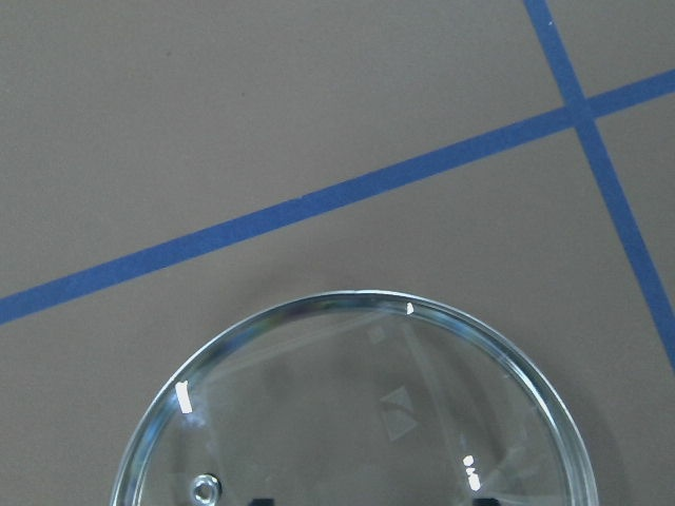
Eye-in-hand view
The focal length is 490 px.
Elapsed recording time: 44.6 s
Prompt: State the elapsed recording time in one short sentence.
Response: The elapsed recording time is 44.6 s.

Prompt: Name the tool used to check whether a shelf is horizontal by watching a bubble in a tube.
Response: A spirit level

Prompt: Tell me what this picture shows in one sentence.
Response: A clear, round glass lid is seen from above over a greyish-brown surface marked with blue lines.

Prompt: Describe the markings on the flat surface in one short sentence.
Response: Straight blue lines cross each other on the plain greyish-brown surface.

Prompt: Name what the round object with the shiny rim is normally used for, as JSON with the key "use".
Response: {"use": "covering a pot or pan while cooking"}

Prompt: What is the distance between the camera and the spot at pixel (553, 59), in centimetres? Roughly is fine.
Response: Maybe 22 centimeters.

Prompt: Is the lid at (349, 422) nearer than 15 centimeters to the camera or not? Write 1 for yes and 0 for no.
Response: 0

